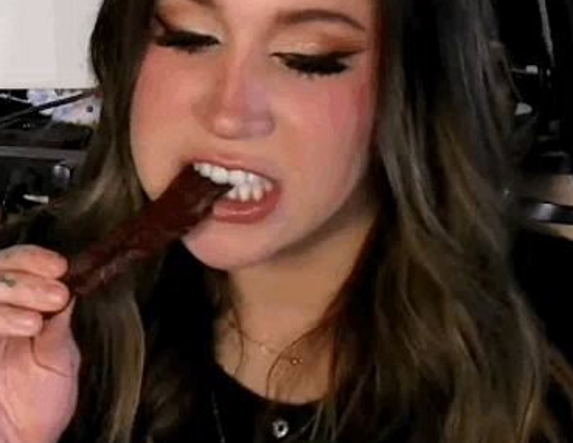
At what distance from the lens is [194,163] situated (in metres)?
0.83

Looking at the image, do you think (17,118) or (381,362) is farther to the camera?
(17,118)

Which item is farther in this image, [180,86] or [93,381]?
[93,381]

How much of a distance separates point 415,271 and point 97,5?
0.38 m

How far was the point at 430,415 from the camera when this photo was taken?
3.09 ft

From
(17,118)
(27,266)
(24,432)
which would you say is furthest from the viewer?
(17,118)

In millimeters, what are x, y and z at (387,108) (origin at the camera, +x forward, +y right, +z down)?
(852, 64, -72)

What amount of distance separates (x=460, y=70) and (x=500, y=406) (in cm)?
23

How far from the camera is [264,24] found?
32.1 inches

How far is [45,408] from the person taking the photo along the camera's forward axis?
87 cm

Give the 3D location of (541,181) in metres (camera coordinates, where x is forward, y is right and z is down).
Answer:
(1.29, 0.24, -0.04)

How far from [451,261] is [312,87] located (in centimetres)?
18

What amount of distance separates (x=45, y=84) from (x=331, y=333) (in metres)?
0.36

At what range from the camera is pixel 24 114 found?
1.30m

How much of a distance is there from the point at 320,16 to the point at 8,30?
0.42 m

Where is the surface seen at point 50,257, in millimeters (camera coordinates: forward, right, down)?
(750, -131, 20)

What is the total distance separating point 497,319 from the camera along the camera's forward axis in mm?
942

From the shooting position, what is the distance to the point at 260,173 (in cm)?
81

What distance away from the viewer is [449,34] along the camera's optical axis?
88cm

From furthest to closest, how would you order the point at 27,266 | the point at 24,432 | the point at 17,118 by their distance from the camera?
1. the point at 17,118
2. the point at 24,432
3. the point at 27,266

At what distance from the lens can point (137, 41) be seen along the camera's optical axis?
2.92 ft

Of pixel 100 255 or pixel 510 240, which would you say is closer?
pixel 100 255

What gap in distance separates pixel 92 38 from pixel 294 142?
251 mm
